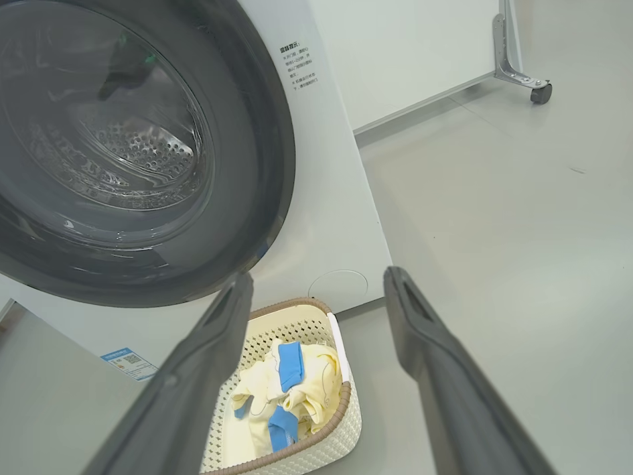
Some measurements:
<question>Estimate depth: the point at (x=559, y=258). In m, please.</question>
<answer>About 0.581 m from the camera.</answer>
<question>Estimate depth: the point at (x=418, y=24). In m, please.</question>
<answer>About 0.936 m from the camera.</answer>
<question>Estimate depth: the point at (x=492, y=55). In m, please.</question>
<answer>About 1.028 m from the camera.</answer>
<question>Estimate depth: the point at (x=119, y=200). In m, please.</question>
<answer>About 0.484 m from the camera.</answer>
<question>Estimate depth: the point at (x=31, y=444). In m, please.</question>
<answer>About 0.722 m from the camera.</answer>
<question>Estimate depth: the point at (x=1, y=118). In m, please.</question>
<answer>About 0.383 m from the camera.</answer>
